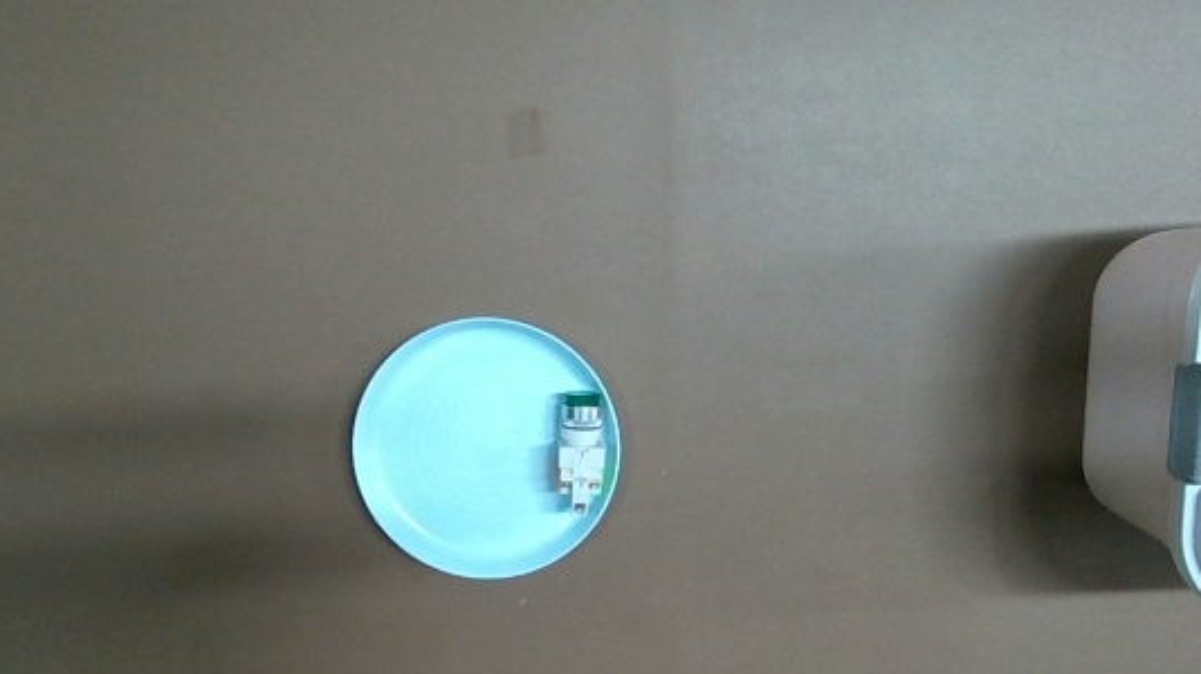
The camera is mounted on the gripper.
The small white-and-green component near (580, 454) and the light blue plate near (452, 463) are 9.5 cm apart.
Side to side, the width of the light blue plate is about 18.7 cm.
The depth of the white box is 50.9 cm.
